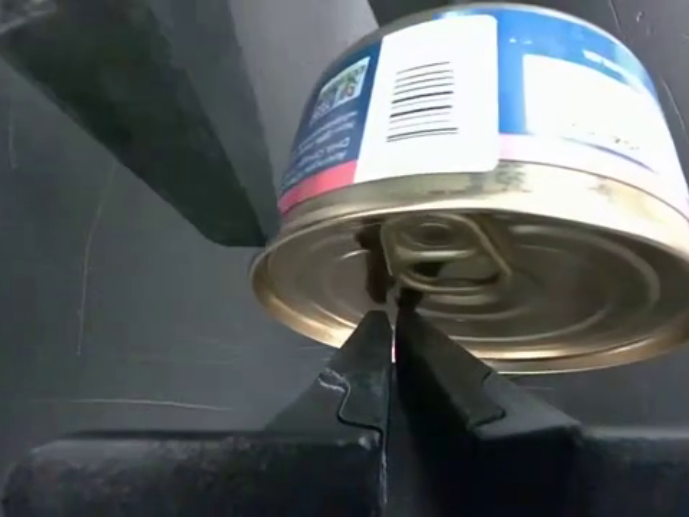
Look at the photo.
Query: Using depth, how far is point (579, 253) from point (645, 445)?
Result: 0.045 m.
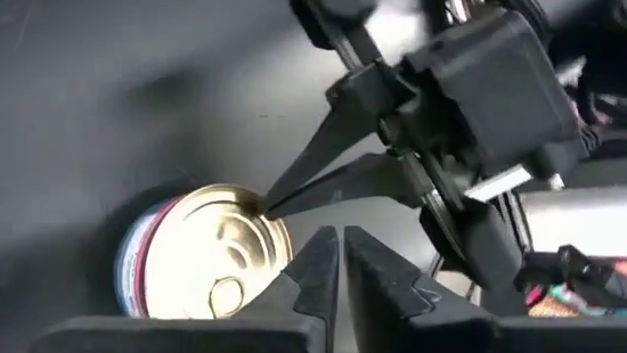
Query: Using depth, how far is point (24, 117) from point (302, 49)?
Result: 0.209 m.
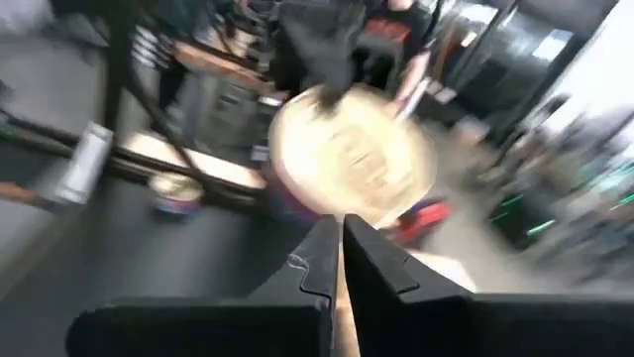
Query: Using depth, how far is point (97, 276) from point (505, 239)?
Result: 3.590 m.
